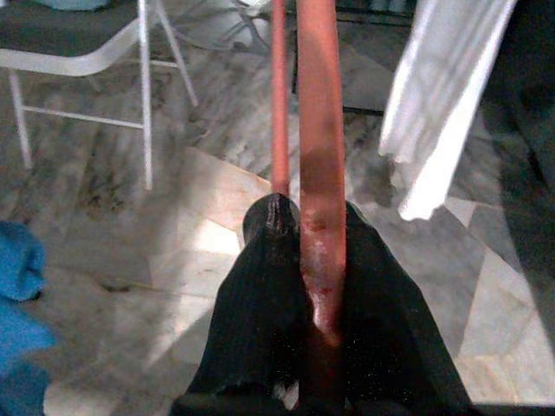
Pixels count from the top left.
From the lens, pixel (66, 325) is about 79.1 centimeters away.
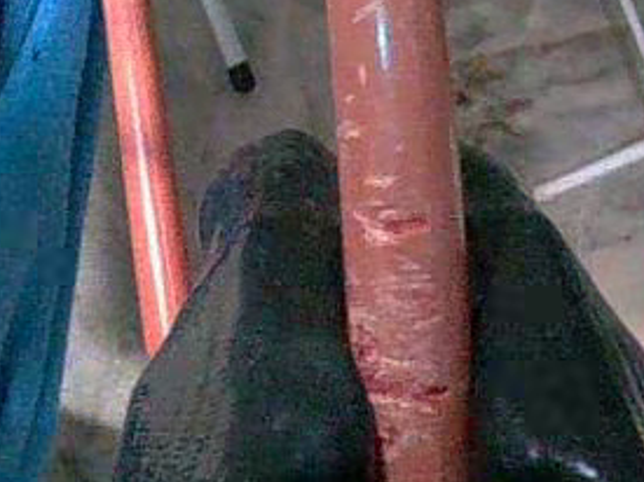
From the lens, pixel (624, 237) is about 117.3 centimeters away.
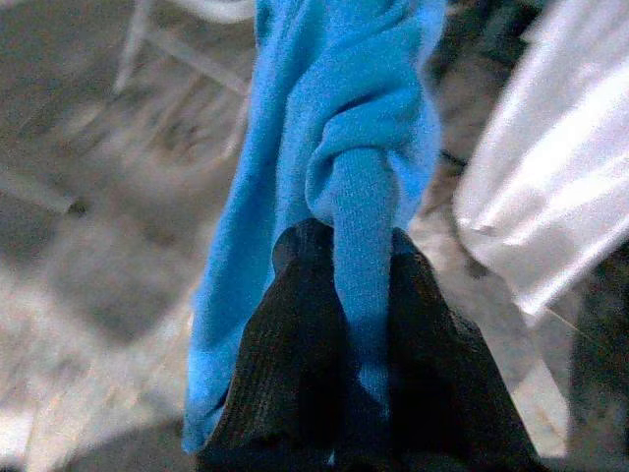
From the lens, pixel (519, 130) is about 64.6 centimeters away.
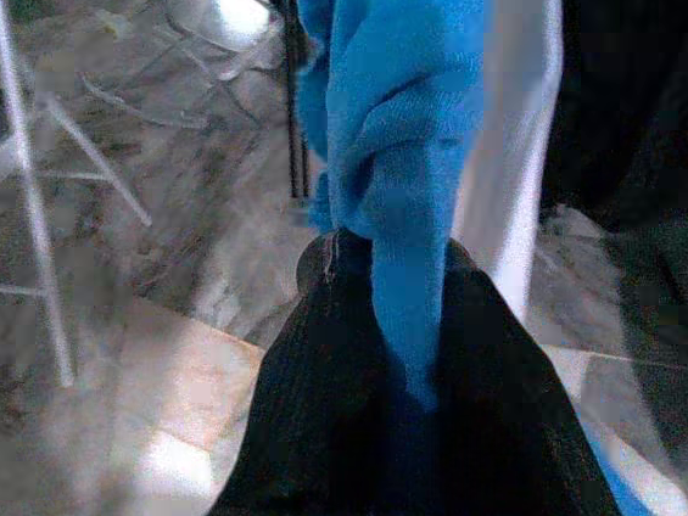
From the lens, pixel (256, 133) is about 132.7 centimeters away.
